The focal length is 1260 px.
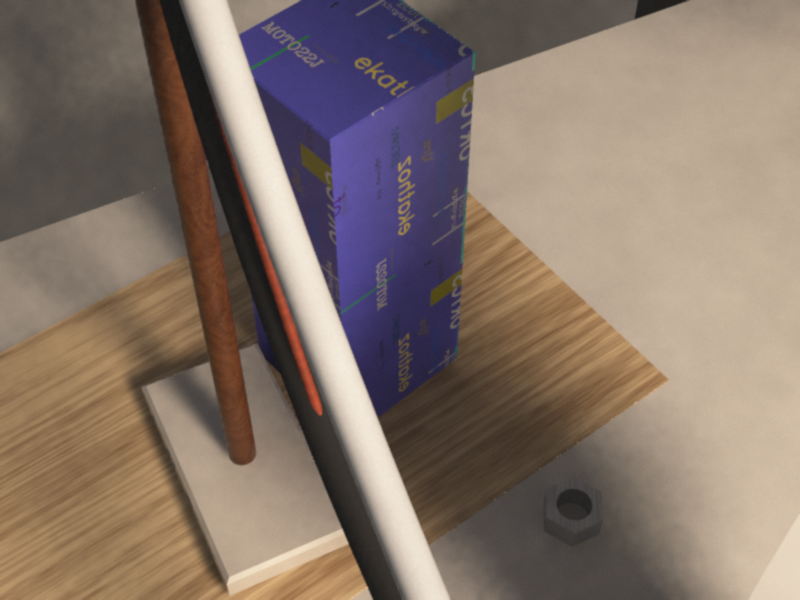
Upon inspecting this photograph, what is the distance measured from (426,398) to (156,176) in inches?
22.49

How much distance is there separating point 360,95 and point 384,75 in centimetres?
1.4

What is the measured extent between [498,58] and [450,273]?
0.686m

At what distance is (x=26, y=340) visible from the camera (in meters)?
0.652

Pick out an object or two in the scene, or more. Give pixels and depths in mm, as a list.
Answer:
- box (375,173): 487 mm

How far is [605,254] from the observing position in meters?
0.689

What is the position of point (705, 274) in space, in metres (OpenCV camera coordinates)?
(0.165, -0.014, 0.680)

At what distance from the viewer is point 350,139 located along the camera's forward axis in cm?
46.2

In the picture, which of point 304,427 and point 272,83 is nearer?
point 304,427

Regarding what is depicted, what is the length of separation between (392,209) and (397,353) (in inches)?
4.04

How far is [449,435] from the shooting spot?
0.616m

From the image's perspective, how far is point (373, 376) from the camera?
591 millimetres

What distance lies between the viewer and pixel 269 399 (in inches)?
24.05

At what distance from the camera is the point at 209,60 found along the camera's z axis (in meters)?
0.322

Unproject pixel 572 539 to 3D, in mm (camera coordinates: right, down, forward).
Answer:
(79, 109, 574)

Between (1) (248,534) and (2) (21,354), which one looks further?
(2) (21,354)

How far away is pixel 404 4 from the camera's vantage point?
19.73 inches

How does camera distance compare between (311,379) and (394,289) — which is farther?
(394,289)
